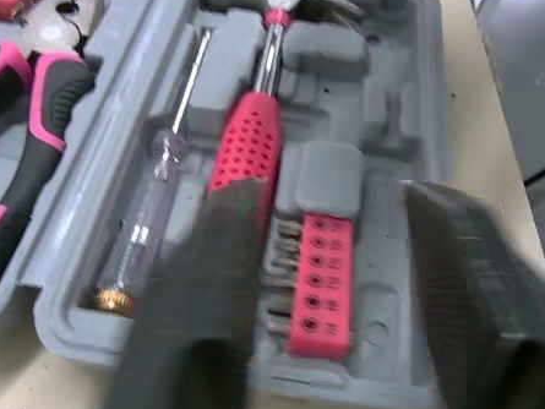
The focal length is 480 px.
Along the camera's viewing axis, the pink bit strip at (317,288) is 14cm out.
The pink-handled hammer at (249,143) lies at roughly 17cm from the camera.
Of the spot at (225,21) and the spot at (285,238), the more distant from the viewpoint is the spot at (225,21).
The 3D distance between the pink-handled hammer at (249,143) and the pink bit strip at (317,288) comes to 6cm.
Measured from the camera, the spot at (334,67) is 20cm away.
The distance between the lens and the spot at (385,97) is 20cm.
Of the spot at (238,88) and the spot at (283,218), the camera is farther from the spot at (238,88).
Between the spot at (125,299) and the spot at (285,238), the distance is 5cm.
